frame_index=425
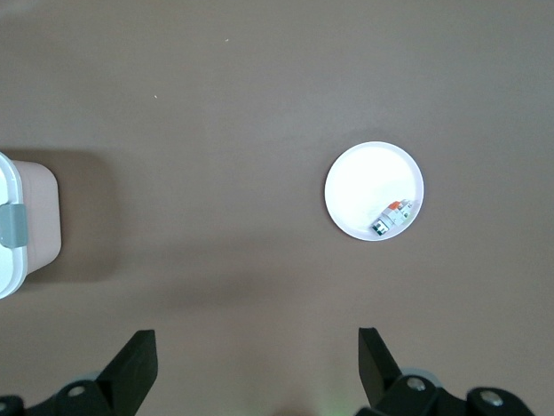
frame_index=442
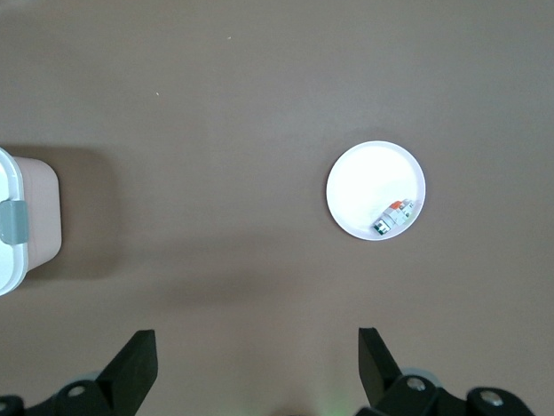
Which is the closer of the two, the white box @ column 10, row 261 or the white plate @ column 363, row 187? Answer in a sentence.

Comparing the white box @ column 10, row 261 with the white plate @ column 363, row 187, the nearer to the camera is the white box.

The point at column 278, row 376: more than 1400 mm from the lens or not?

No

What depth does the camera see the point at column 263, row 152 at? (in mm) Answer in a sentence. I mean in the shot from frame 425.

The camera sees the point at column 263, row 152 at a depth of 649 mm.

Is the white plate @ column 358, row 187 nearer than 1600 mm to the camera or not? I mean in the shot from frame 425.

Yes

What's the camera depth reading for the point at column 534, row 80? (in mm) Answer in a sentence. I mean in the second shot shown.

Measured from the camera, the point at column 534, row 80 is 629 mm away.

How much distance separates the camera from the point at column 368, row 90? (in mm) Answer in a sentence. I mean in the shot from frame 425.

The point at column 368, row 90 appears at a camera distance of 635 mm.

